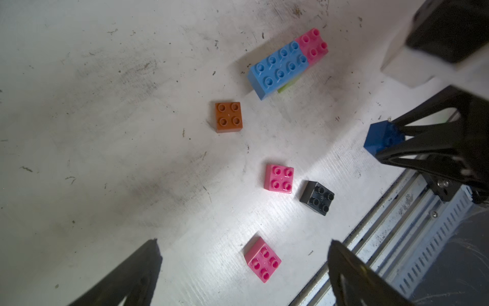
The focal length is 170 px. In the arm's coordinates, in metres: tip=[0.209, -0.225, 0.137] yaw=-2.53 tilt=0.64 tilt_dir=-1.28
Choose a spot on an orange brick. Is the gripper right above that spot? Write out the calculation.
Orange brick: at (228, 111)
Going straight down, the gripper lands at: (220, 208)
Offset right in the image ~ 0.005 m
Offset up in the image ~ 0.112 m
Image right, in the arm's axes = (cos(yaw), sin(yaw)) = (cos(-2.53), sin(-2.53)) = (-0.819, -0.574)
Image up, in the arm's axes = (-sin(yaw), cos(yaw)) = (0.574, -0.819)
Move = offset right * image right + offset up * image up = 0.005 * (-0.819, -0.574) + 0.112 * (0.574, -0.819) = (0.060, -0.095) m
Target = tip + move = (0.209, -0.225) + (0.060, -0.095) = (0.269, -0.320) m
Distance to move = sqrt(0.060**2 + (-0.095)**2) = 0.112 m
Lined up (within 0.02 m)? 0.112 >= 0.02, so no
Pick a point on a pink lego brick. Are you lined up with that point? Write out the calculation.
Pink lego brick: at (262, 259)
Going straight down, the gripper lands at: (220, 208)
Offset right in the image ~ 0.048 m
Offset up in the image ~ -0.055 m
Image right, in the arm's axes = (cos(yaw), sin(yaw)) = (cos(-2.53), sin(-2.53)) = (-0.819, -0.574)
Image up, in the arm's axes = (-sin(yaw), cos(yaw)) = (0.574, -0.819)
Move = offset right * image right + offset up * image up = 0.048 * (-0.819, -0.574) + (-0.055) * (0.574, -0.819) = (-0.071, 0.017) m
Target = tip + move = (0.209, -0.225) + (-0.071, 0.017) = (0.138, -0.208) m
Distance to move = sqrt((-0.071)**2 + 0.017**2) = 0.073 m
Lined up (within 0.02 m)? 0.073 >= 0.02, so no
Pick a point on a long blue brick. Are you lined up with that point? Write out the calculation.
Long blue brick: at (277, 69)
Going straight down, the gripper lands at: (220, 208)
Offset right in the image ~ 0.052 m
Offset up in the image ~ 0.143 m
Image right, in the arm's axes = (cos(yaw), sin(yaw)) = (cos(-2.53), sin(-2.53)) = (-0.819, -0.574)
Image up, in the arm's axes = (-sin(yaw), cos(yaw)) = (0.574, -0.819)
Move = offset right * image right + offset up * image up = 0.052 * (-0.819, -0.574) + 0.143 * (0.574, -0.819) = (0.039, -0.147) m
Target = tip + move = (0.209, -0.225) + (0.039, -0.147) = (0.248, -0.372) m
Distance to move = sqrt(0.039**2 + (-0.147)**2) = 0.152 m
Lined up (within 0.02 m)? 0.152 >= 0.02, so no
